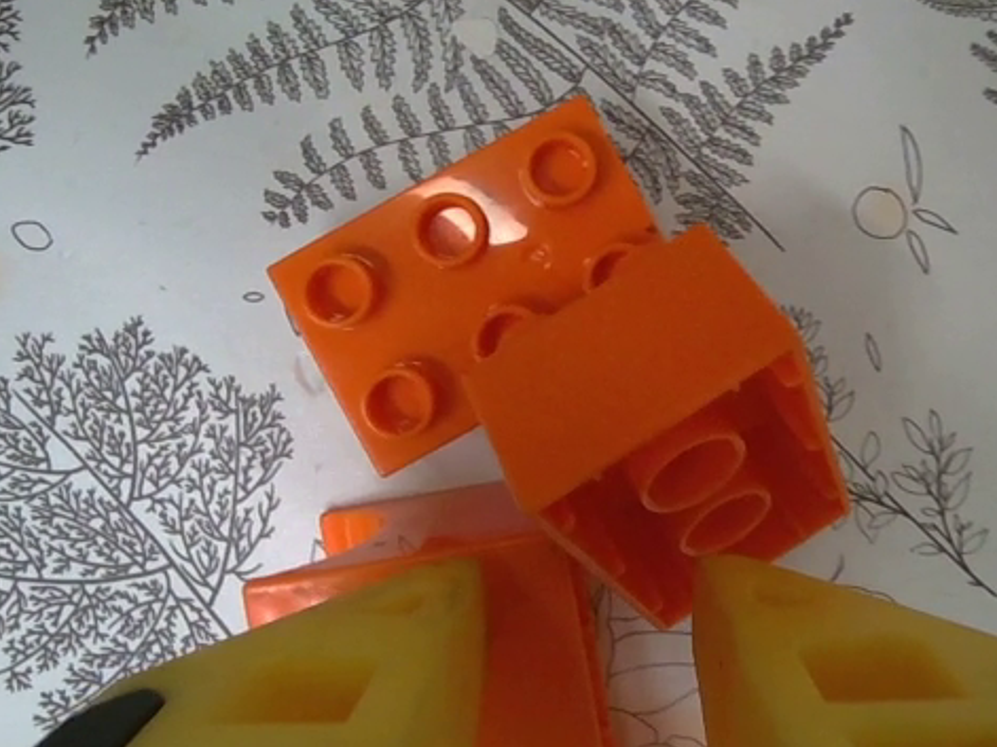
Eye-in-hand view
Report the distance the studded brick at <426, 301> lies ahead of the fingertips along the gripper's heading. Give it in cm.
2.6cm or so.

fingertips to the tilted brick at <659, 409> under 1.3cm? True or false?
false

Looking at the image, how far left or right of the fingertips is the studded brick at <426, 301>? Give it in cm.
2.1cm left.

